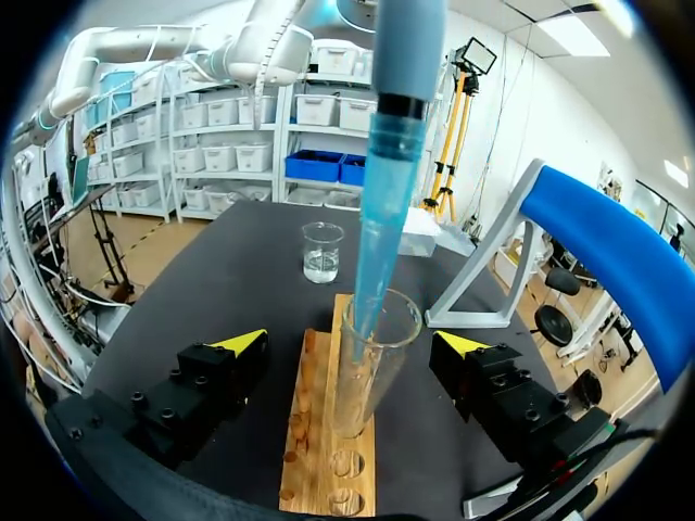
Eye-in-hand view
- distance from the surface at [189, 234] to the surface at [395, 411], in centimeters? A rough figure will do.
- 224 centimeters
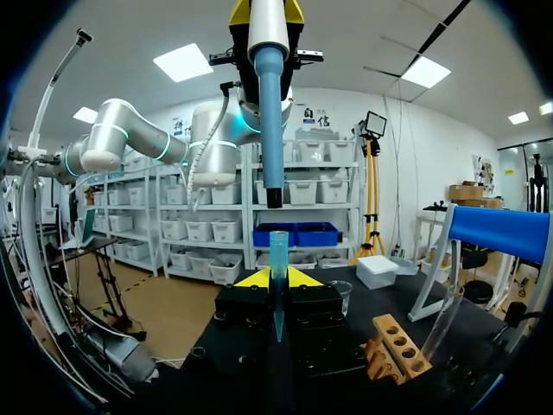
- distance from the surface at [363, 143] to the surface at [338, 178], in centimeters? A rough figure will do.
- 49 centimeters
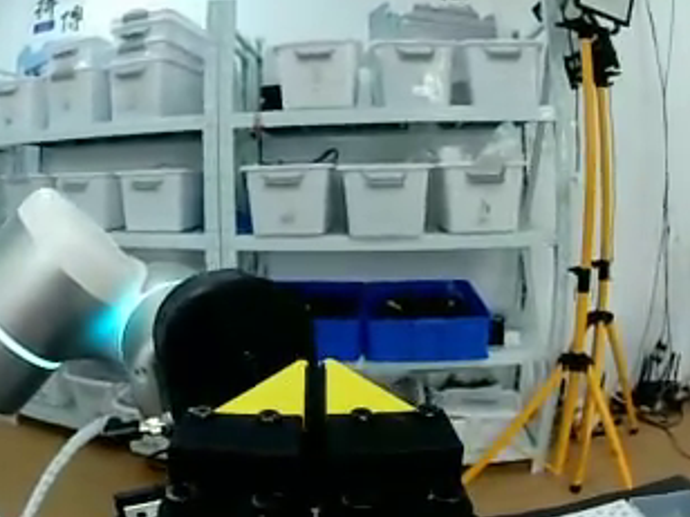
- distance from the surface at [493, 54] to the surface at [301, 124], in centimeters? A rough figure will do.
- 70 centimeters
